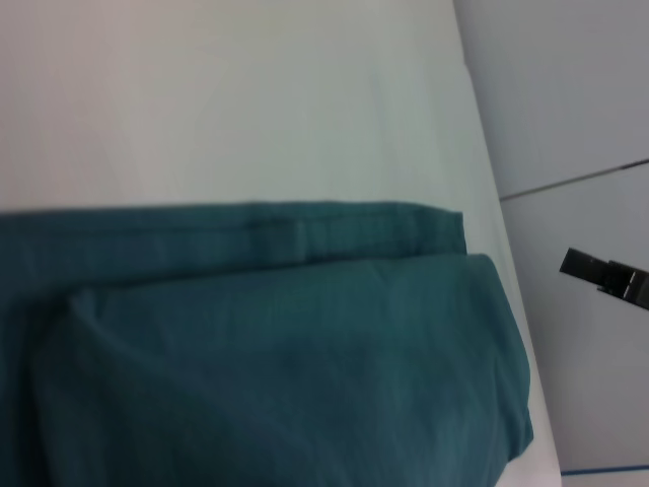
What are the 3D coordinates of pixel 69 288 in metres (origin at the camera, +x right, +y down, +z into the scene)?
(-0.069, 0.011, 0.173)

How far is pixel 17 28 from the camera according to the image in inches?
7.24

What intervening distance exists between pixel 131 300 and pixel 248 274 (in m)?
0.06

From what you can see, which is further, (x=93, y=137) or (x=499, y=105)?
(x=499, y=105)

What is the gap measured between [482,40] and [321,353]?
764 millimetres

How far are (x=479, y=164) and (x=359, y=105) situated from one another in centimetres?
39.3

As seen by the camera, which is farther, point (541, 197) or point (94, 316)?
point (541, 197)

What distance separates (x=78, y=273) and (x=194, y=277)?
4.4 centimetres

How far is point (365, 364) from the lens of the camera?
28.5cm

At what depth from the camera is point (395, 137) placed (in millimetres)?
498

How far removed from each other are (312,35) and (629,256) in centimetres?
58.9

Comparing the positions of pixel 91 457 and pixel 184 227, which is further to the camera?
pixel 184 227

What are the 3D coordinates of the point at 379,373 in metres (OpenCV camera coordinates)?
(0.029, 0.060, 0.293)

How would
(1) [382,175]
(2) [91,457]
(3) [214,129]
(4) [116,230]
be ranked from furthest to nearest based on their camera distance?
(1) [382,175]
(3) [214,129]
(4) [116,230]
(2) [91,457]

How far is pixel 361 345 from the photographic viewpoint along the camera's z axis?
0.945 feet

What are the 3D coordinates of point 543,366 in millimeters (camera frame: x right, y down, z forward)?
(303, 160, 839)

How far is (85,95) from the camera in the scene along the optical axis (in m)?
0.20

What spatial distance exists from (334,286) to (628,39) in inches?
28.25

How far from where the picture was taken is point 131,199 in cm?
20.8

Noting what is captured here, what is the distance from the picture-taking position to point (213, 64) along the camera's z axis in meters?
0.28

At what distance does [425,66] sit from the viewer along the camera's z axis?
2.143 ft

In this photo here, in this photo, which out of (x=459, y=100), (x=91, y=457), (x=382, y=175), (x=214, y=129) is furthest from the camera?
(x=459, y=100)

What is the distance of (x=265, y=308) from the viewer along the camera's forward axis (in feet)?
0.76
